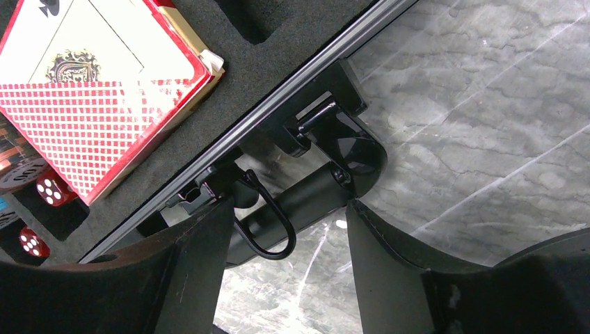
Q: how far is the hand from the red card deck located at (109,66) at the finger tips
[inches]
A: I'd put it at 3.6 inches.
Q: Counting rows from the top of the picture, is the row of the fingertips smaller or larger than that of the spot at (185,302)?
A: The row number is smaller for the fingertips.
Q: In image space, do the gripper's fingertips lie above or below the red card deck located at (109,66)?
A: The gripper's fingertips appear below the red card deck located at (109,66) in the 2D image.
